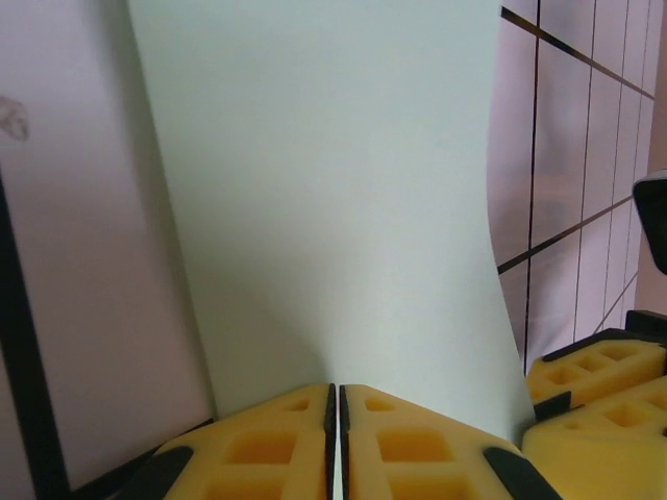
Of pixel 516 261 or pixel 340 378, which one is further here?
pixel 516 261

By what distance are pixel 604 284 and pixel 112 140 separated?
0.400 m

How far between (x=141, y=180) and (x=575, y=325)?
12.07 inches

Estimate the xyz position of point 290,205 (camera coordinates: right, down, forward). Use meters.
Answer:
(-0.009, -0.010, 0.087)

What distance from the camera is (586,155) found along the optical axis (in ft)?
0.864

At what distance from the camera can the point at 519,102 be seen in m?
0.173

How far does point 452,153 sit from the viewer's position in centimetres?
13.5

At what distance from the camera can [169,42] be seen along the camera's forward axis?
0.065 metres

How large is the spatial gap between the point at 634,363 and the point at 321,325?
117 millimetres

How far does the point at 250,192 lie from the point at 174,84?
0.023 meters

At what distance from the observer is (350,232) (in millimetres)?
102

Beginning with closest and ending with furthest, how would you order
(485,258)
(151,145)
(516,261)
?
(151,145) → (485,258) → (516,261)

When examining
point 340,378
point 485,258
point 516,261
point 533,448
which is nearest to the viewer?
point 340,378

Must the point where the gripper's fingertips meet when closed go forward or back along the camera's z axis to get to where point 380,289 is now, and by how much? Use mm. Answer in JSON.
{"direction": "forward", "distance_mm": 19}

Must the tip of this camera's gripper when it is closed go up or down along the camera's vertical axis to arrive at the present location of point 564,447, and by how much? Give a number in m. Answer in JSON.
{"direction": "down", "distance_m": 0.024}

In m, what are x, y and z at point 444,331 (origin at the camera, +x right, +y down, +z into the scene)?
(0.039, 0.027, 0.142)

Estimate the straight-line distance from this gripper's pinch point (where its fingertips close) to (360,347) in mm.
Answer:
19

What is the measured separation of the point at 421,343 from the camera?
13.1 centimetres

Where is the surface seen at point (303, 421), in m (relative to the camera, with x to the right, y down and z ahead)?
(-0.005, 0.030, 0.073)

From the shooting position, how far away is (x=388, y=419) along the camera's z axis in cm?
7.3

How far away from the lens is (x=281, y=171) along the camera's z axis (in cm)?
8.4

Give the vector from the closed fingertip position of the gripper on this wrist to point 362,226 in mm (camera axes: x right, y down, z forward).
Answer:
(6, -41, 11)

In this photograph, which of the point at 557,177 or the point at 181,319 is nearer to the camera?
the point at 181,319

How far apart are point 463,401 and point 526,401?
26mm

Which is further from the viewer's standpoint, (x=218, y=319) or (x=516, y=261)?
(x=516, y=261)

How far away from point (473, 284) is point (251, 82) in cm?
11.3

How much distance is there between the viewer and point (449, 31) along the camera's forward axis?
4.98 inches
